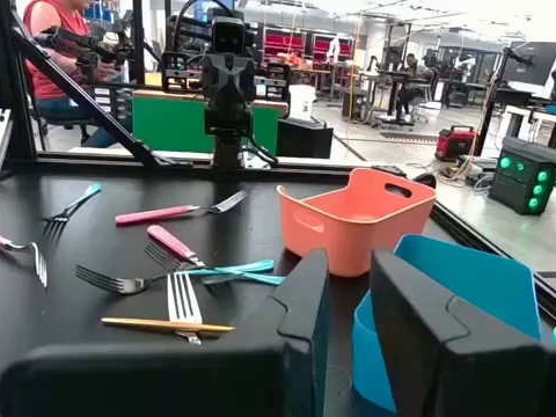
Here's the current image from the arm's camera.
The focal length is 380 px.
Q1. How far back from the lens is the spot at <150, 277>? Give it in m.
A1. 0.403 m

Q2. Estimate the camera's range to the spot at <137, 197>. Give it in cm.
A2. 61.6 cm

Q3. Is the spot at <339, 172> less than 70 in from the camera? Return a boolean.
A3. true

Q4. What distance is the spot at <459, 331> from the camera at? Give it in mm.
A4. 59 mm

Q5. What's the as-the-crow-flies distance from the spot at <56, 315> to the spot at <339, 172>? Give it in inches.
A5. 23.5 in

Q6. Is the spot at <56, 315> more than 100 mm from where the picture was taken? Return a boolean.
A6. true

